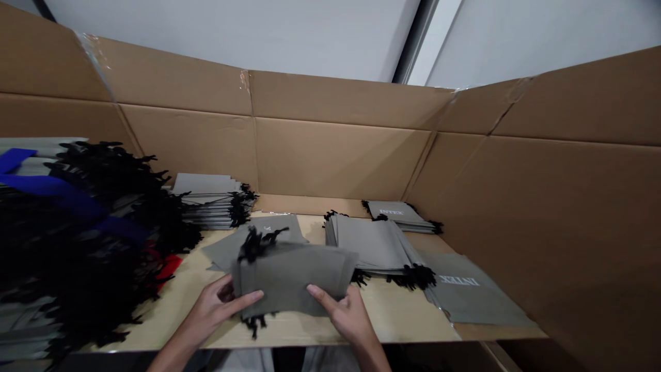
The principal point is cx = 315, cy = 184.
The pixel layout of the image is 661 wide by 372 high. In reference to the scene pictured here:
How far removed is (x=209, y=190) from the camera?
0.576 meters

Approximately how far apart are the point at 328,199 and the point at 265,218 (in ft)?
1.038

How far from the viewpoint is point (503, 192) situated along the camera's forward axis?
0.429 metres

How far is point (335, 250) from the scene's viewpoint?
0.276 m

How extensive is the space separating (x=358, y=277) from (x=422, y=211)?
0.492 meters

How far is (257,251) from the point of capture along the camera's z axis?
0.262 m

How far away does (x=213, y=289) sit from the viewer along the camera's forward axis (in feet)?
0.936

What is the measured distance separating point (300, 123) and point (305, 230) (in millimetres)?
535

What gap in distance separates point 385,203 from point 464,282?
0.397 m

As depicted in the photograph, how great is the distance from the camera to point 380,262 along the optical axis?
0.361 metres

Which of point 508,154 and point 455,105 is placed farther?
point 455,105

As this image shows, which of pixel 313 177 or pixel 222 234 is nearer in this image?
pixel 222 234

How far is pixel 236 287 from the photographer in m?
0.265

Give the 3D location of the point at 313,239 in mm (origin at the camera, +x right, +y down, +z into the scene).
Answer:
(-7, 234, 520)

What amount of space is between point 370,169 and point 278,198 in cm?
45.6

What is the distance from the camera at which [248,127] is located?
627mm

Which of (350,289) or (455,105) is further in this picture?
(455,105)

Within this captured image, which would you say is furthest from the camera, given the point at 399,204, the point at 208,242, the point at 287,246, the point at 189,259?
the point at 399,204

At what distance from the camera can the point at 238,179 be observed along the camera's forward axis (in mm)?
728

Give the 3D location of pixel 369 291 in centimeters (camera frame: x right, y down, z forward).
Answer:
(12.4, 32.6, 37.1)

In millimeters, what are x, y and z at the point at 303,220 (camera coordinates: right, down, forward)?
(-44, 182, 612)

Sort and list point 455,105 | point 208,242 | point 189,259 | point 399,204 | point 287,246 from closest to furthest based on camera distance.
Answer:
1. point 287,246
2. point 189,259
3. point 208,242
4. point 455,105
5. point 399,204

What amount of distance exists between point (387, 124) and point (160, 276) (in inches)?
34.90
